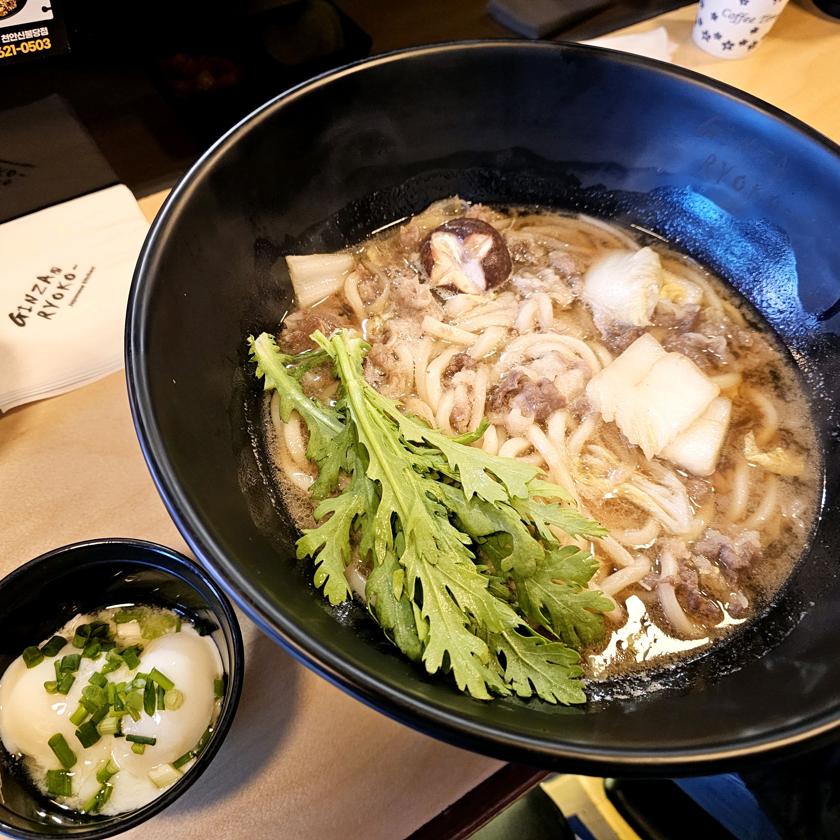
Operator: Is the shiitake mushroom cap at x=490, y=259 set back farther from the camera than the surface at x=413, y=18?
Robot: no
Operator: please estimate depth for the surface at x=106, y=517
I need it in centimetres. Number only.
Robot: 29.2
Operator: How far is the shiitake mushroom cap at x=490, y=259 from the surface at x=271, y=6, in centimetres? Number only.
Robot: 13.1
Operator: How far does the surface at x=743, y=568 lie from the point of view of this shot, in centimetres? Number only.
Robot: 27.5
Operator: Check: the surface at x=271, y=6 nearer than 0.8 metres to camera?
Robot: yes
